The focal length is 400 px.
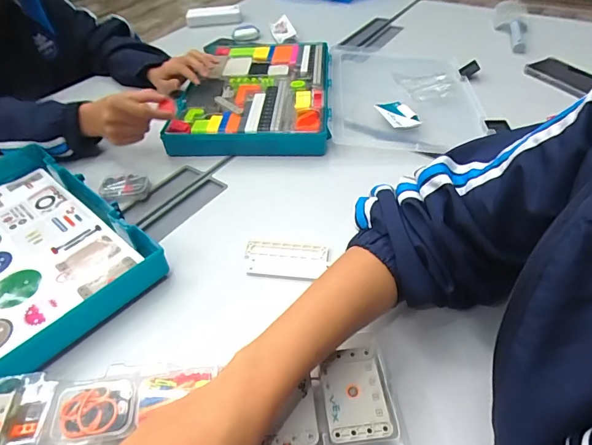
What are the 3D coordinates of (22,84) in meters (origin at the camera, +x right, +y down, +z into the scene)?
(-0.608, -0.306, 0.884)

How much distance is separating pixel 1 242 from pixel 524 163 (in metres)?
0.59

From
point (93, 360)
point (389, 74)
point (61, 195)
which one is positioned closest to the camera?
point (93, 360)

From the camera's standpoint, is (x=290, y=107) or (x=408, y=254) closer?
(x=408, y=254)

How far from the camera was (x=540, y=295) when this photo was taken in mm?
186

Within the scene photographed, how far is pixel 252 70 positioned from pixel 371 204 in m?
0.52

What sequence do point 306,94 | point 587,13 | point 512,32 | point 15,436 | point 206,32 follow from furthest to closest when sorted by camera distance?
point 587,13 → point 206,32 → point 512,32 → point 306,94 → point 15,436

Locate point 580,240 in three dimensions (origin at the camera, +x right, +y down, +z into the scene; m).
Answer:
(0.127, 0.008, 0.178)

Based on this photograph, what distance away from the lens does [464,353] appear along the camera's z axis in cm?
38.6

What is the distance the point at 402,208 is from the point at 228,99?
0.42m

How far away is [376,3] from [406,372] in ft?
3.51

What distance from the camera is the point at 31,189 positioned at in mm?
590

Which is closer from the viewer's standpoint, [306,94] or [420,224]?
[420,224]

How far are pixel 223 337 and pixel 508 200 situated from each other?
1.069ft

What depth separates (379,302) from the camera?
1.128 ft

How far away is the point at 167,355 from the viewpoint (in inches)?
17.17

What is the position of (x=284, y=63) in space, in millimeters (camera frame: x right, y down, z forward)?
(-22, -308, 771)

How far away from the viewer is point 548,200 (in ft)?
0.83

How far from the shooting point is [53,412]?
0.34 metres

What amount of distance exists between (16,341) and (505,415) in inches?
17.39

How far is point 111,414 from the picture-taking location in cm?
33.3

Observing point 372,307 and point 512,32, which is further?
point 512,32

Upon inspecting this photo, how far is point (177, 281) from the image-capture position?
0.46m
